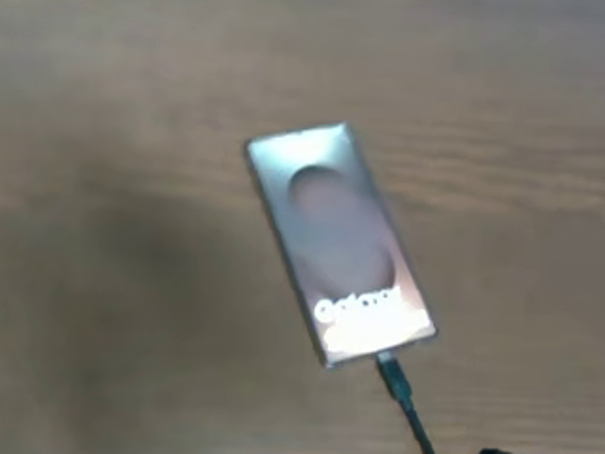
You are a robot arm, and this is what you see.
Question: For pixel x=338, y=72 and pixel x=441, y=298, which is farther from the camera? Answer in JSON.
Answer: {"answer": "pixel x=338, y=72"}

Question: Give me the depth of the charger at x=425, y=441. In cm, please. Answer in JSON.
Answer: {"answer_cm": 36.2}

Question: Which one's nearer, pixel x=330, y=377 or pixel x=472, y=130? Answer in JSON.
Answer: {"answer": "pixel x=330, y=377"}

Question: Could you work out the distance between the charger at x=425, y=441 and pixel x=472, y=130 in cm? Answer in JSON.
Answer: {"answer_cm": 24.1}

Question: Say how far pixel x=441, y=298 is from pixel x=604, y=210. In cm, please. Answer in JSON.
Answer: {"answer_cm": 15.7}

